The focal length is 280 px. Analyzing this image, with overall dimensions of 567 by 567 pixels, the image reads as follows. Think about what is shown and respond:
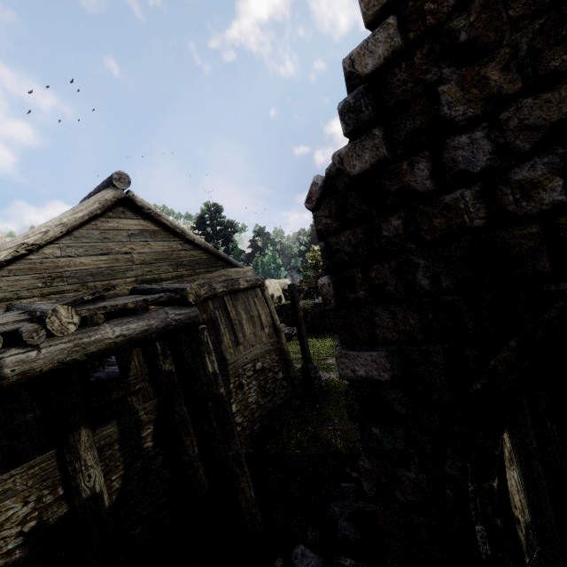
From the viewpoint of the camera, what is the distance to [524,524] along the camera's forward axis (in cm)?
248

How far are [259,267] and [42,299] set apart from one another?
45.4 m

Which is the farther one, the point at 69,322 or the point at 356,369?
the point at 69,322

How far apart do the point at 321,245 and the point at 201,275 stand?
6398 millimetres

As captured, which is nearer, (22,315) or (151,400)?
(22,315)

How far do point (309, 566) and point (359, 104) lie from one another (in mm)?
7104

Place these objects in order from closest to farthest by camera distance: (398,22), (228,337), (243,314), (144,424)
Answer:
(398,22)
(144,424)
(228,337)
(243,314)

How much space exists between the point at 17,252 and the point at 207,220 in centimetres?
4529

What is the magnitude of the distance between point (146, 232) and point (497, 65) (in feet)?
25.5

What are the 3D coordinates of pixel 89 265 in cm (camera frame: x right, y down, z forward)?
(-452, -42, 659)

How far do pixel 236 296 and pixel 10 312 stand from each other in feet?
19.5

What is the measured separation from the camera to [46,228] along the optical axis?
5906mm

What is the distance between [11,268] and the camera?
218 inches

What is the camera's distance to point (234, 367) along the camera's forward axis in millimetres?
9078

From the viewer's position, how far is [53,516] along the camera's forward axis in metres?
5.15

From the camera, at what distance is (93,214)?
6.60m

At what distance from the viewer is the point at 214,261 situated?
9547 mm

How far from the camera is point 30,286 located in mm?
5738

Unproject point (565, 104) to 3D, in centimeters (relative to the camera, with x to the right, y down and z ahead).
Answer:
(178, -113, 179)

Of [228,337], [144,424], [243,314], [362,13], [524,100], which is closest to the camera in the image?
[524,100]

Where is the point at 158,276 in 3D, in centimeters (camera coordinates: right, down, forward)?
(-350, -19, 791)

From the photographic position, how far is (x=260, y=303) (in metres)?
10.7

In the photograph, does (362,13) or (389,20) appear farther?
(362,13)
